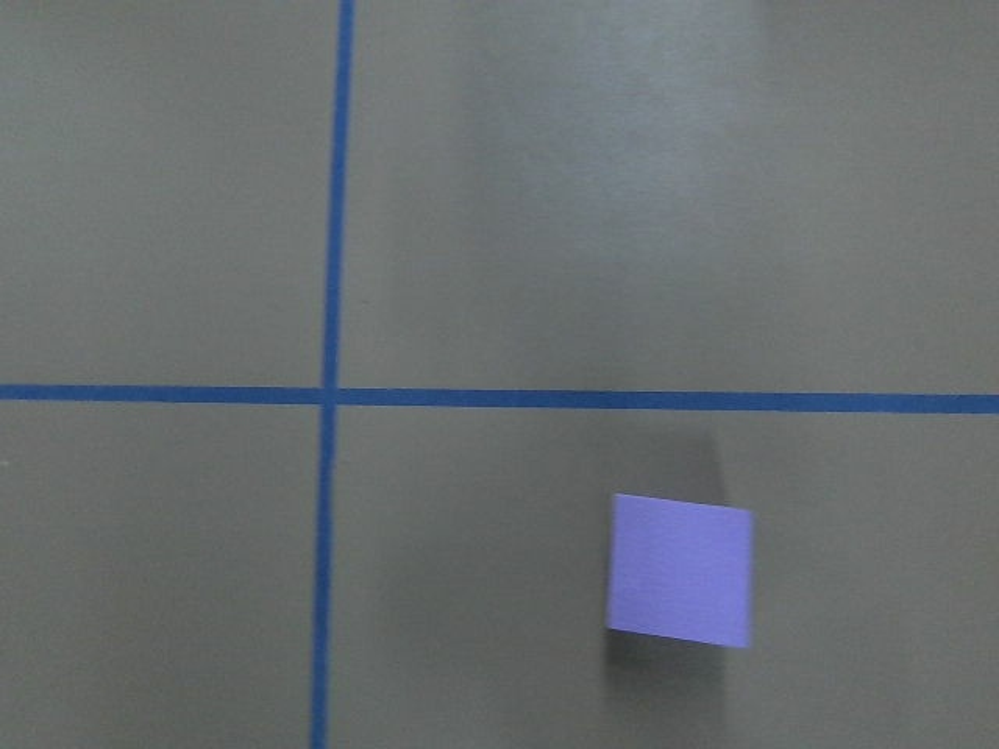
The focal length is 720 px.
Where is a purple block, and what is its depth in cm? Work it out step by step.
Pixel: (681, 554)
Edge pixels: (611, 566), (750, 575)
Apparent size = √((750 − 611)² + (575 − 566)²) = 139 px
Actual size ≈ 6.1 cm
Depth = focal length × actual size ÷ apparent size = 720 × 6.1 ÷ 139 = 31.6 cm
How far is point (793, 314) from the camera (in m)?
0.395
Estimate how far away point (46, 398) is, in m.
0.449
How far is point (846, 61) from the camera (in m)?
0.410
